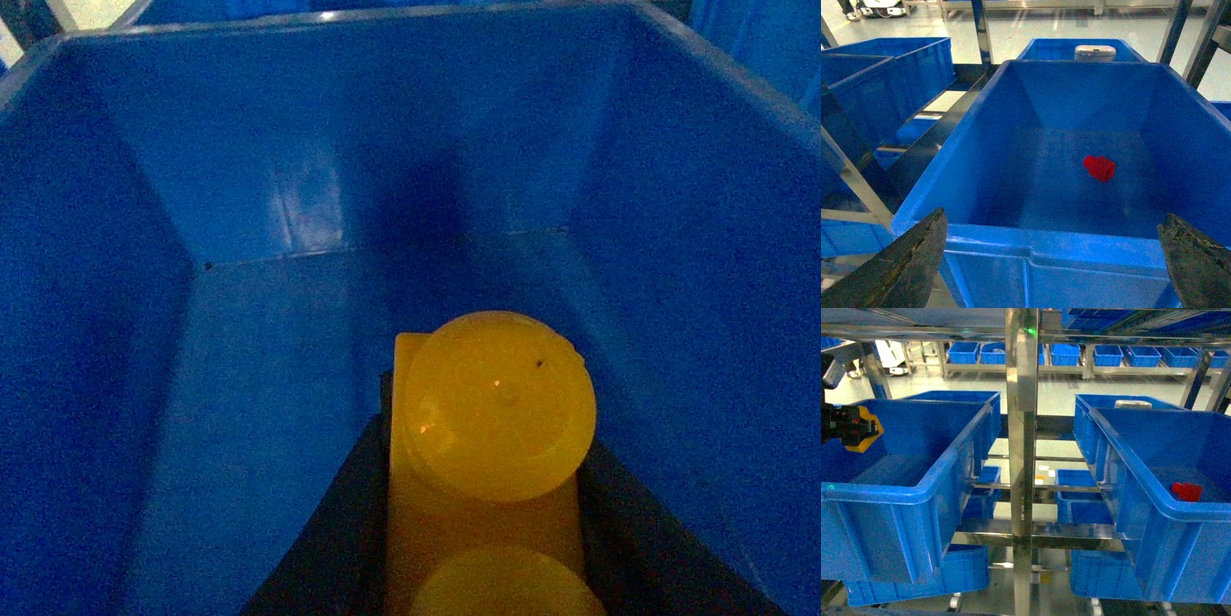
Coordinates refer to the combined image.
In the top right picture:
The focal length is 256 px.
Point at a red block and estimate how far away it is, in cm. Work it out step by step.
Pixel: (1099, 168)
Opposite edges: (1083, 160), (1114, 175)
Apparent span = √((1114 − 1083)² + (175 − 160)²) = 34 px
Actual span ≈ 6.4 cm
Distance from the camera = focal length × actual span ÷ apparent span = 256 × 6.4 ÷ 34 = 48.2 cm
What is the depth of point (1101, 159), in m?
0.497
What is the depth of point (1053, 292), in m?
0.225
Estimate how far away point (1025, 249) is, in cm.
18.3
